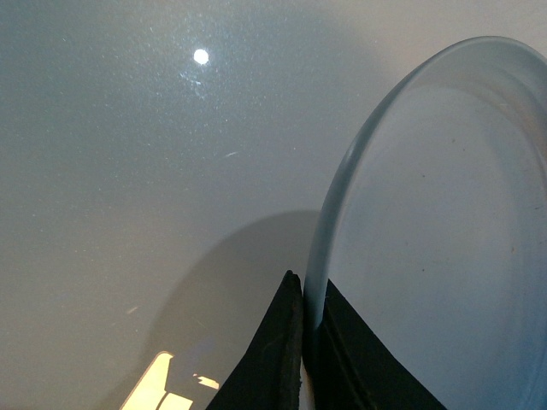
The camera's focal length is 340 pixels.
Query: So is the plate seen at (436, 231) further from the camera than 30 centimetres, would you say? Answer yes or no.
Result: no
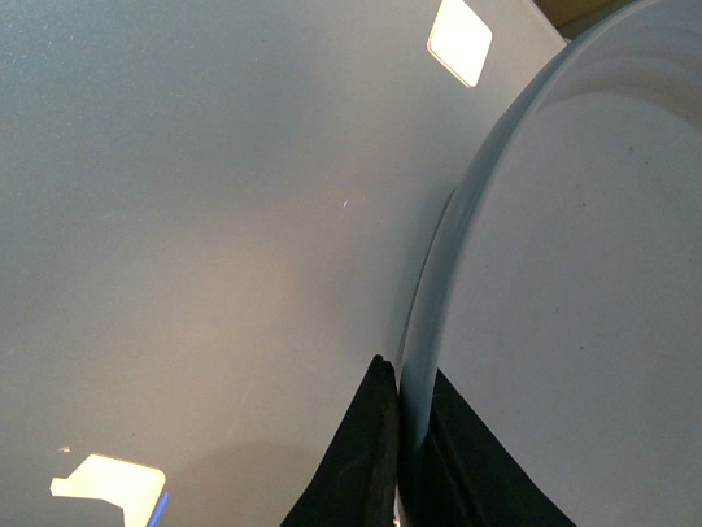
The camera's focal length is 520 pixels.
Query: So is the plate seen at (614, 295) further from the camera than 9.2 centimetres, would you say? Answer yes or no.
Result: yes
